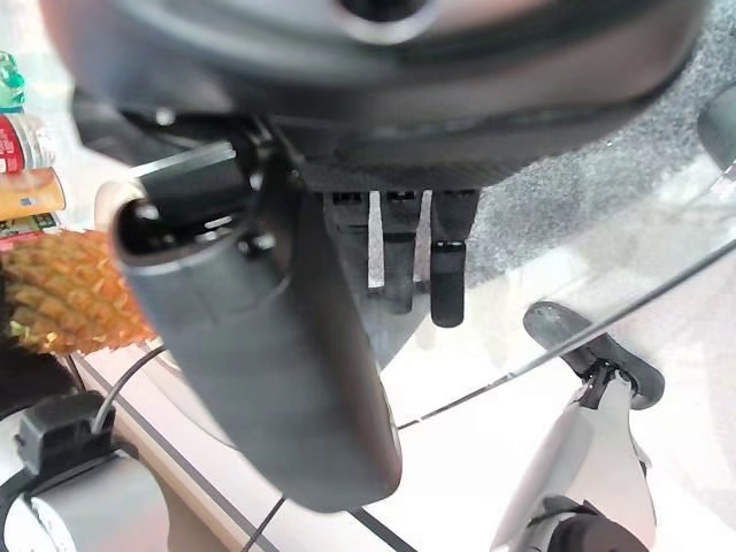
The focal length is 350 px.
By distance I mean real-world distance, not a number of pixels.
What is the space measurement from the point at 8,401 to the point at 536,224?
55.5cm

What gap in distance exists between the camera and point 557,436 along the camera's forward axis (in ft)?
1.147

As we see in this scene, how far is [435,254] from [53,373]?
26.6 centimetres

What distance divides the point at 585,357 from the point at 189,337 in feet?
1.978

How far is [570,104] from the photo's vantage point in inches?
1.83

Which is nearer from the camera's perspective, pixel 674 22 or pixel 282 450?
pixel 674 22

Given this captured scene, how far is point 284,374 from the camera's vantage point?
0.187 ft

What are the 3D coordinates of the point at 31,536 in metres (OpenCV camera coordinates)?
(-0.184, 0.137, 0.184)

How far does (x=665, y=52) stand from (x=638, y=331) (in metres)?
0.573

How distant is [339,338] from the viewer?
0.063 m

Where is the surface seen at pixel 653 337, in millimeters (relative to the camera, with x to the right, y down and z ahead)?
(401, 71, 483)

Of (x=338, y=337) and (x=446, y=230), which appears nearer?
(x=338, y=337)

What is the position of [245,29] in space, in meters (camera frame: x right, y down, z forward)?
(-0.013, -0.028, 0.038)

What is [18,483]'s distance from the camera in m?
0.187

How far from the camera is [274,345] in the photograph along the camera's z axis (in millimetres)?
54

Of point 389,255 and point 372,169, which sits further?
point 389,255

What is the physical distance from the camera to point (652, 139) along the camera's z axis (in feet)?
1.237

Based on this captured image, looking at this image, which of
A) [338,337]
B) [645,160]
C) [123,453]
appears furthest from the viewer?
[645,160]

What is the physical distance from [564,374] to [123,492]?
0.578 meters

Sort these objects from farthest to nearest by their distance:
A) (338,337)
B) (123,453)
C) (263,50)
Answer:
1. (123,453)
2. (338,337)
3. (263,50)

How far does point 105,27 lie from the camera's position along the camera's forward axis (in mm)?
38

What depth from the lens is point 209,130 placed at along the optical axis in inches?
1.92
